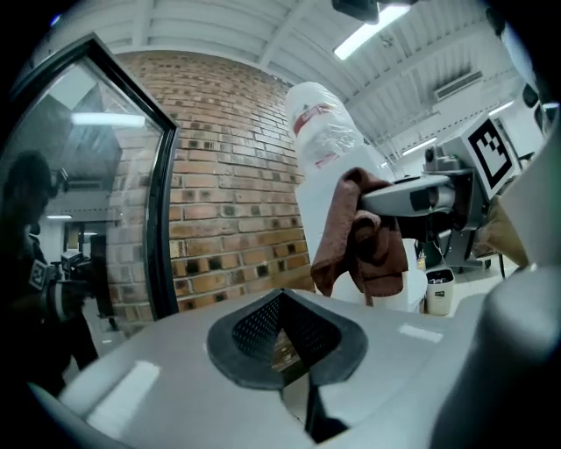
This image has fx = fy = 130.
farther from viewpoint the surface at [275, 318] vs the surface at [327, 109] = The surface at [327, 109].
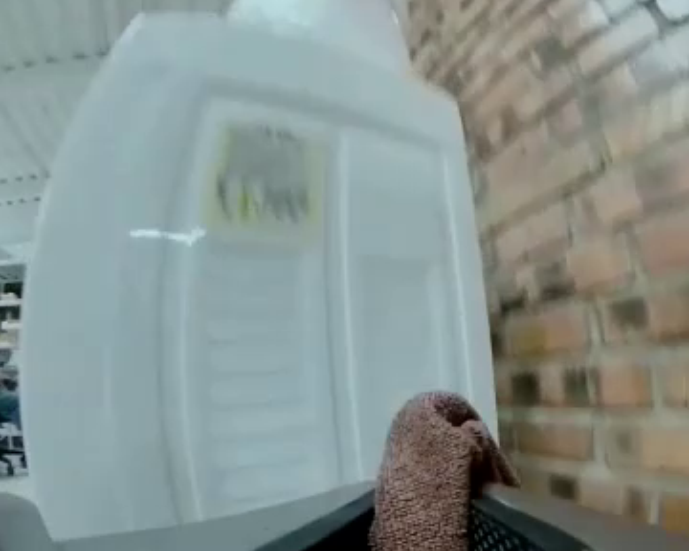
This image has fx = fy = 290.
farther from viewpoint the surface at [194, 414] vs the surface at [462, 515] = The surface at [194, 414].
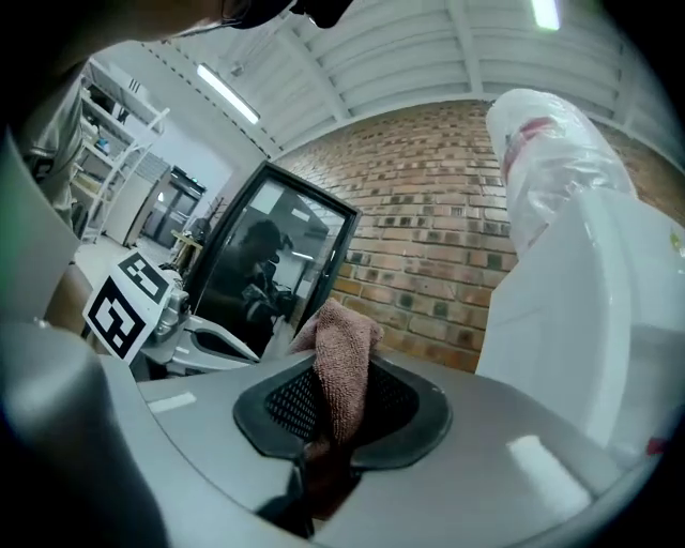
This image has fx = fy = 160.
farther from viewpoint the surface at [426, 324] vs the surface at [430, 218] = The surface at [430, 218].
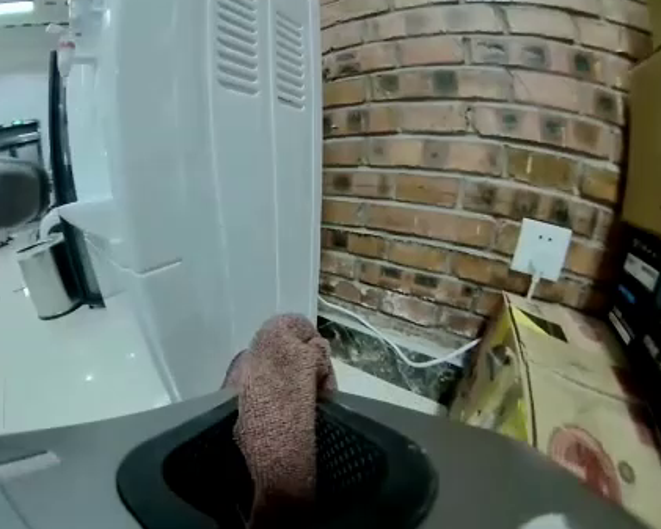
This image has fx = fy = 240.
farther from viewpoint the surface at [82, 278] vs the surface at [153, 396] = The surface at [82, 278].
